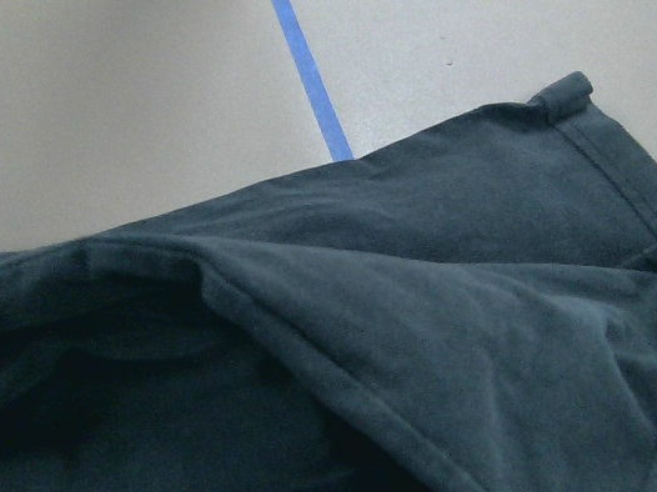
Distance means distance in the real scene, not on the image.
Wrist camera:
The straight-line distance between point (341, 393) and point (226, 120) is 18.8 centimetres.
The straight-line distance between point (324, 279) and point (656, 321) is 12.5 centimetres.
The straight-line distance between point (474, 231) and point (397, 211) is 3.4 centimetres.
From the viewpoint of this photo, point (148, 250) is 15.2 centimetres away.
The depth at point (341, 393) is 13.9 centimetres.
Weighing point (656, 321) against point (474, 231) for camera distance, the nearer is point (656, 321).
